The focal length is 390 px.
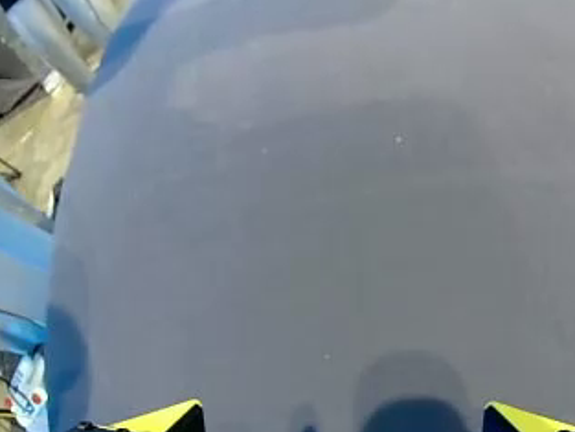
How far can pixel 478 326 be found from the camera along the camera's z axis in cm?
21.6

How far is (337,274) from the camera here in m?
0.259

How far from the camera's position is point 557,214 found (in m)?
0.227

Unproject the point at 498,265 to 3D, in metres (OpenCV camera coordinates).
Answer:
(0.139, 0.030, 0.227)

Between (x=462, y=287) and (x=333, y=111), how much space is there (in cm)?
17.9

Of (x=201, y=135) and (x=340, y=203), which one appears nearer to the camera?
(x=340, y=203)

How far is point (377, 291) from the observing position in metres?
0.246

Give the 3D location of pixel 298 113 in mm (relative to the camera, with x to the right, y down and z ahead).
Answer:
(8, -90, 331)

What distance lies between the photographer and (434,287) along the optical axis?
0.235m

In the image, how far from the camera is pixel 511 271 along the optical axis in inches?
8.78

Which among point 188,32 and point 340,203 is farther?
point 188,32

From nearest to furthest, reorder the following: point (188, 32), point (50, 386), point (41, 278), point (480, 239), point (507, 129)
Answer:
point (480, 239), point (507, 129), point (50, 386), point (188, 32), point (41, 278)

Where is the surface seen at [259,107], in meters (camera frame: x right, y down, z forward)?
(-0.027, -0.100, 0.347)

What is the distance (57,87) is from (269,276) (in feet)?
8.383

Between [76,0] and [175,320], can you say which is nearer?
[175,320]

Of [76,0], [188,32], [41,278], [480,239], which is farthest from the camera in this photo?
[76,0]

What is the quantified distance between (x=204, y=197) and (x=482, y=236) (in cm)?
22.0

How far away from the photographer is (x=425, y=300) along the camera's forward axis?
0.234m

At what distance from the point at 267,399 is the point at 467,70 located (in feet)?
1.029

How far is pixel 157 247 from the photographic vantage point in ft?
1.042

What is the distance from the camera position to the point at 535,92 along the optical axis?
0.273 m

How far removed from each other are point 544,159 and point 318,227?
18.3cm

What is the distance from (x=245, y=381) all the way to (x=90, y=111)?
0.395 meters
